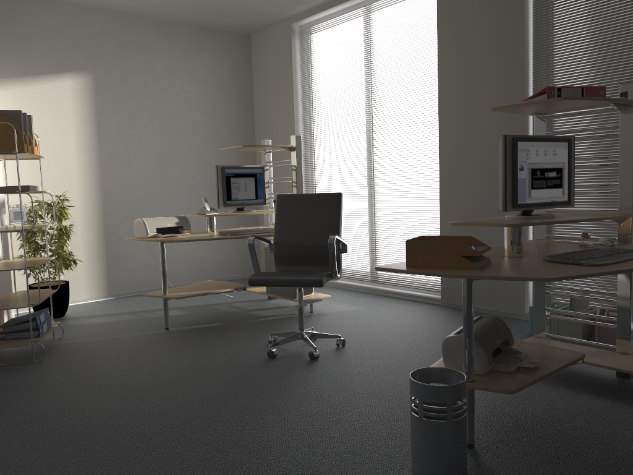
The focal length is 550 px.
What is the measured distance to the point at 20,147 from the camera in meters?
3.67

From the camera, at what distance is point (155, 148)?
6.03 meters

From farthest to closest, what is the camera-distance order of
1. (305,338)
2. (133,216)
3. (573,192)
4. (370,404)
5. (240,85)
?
(240,85) → (133,216) → (305,338) → (573,192) → (370,404)

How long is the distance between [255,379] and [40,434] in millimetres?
1117

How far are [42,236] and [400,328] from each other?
3.33 m

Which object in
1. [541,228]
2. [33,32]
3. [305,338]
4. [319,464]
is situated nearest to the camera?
[319,464]

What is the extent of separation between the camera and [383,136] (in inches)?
210

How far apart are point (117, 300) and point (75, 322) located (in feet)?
3.09

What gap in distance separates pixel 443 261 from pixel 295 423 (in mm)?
1021

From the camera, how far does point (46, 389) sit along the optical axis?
10.2 feet

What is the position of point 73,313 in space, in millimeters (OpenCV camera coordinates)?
(-2268, 706, 5112)

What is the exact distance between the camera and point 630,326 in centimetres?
292

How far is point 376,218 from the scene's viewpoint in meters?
5.68

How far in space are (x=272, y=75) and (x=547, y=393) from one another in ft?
16.1

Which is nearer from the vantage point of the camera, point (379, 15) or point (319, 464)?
point (319, 464)

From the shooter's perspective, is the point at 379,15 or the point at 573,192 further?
the point at 379,15

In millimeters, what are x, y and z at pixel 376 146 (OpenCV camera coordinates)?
(609, -924, 5595)

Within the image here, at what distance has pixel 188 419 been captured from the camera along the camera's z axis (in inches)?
103

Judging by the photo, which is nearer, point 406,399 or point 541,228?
point 406,399

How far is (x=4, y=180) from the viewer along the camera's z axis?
509 cm

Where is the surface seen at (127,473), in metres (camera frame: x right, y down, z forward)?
(-0.74, 0.92, 2.13)

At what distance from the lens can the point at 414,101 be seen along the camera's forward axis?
5.06 meters

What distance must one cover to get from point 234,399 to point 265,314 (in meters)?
1.94
